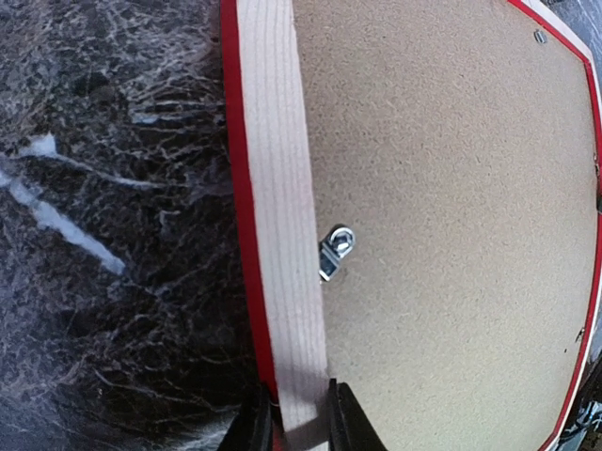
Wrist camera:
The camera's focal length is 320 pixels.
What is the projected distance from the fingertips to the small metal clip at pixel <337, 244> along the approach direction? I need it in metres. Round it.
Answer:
Still 0.02 metres.
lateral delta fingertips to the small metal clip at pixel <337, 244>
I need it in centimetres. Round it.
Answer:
It's 1 centimetre to the right.
